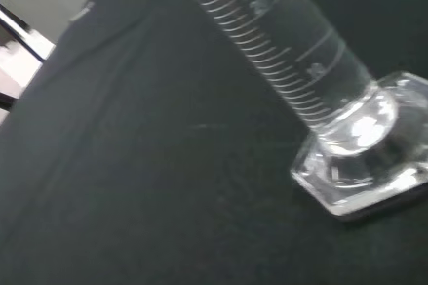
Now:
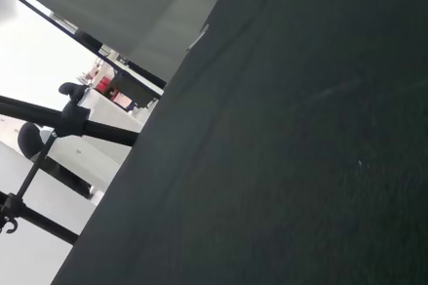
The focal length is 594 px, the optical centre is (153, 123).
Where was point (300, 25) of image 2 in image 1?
[179, 51]
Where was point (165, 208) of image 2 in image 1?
[45, 191]
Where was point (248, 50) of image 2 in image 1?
[130, 54]
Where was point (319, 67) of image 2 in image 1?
[191, 101]
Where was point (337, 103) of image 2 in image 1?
[202, 142]
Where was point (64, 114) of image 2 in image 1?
out of view
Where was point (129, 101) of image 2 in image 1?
out of view
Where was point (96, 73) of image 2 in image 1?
out of view
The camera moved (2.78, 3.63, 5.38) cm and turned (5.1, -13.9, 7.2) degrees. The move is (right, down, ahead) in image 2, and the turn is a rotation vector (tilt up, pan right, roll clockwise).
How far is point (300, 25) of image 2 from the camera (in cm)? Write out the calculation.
Same point in image 1: (179, 51)
Lens distortion: small
With the camera's turn undone = (179, 51) rotated by (-5.1, 13.9, -7.2) degrees = (320, 90)
Shift in y = 90 - 25 = 65 px
Pixels from centre = 90 - 123 = -33 px
Depth = (focal length * move down - pixels from centre * move ahead) / shift = (594 * 3.63 - (-33) * 5.38) / 65 = (2156.22 - (-177.54)) / 65 = 2333.76 / 65 = 35.9 cm
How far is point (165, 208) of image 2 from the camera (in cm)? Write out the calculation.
Same point in image 1: (45, 191)
Lens distortion: small
With the camera's turn undone = (45, 191) rotated by (-5.1, 13.9, -7.2) degrees = (202, 248)
Shift in y = 248 - 208 = 40 px
Pixels from centre = 248 - 123 = 125 px
Depth = (focal length * move down - pixels from centre * move ahead) / shift = (594 * 3.63 - 125 * 5.38) / 40 = (2156.22 - 672.5) / 40 = 1483.72 / 40 = 37.1 cm
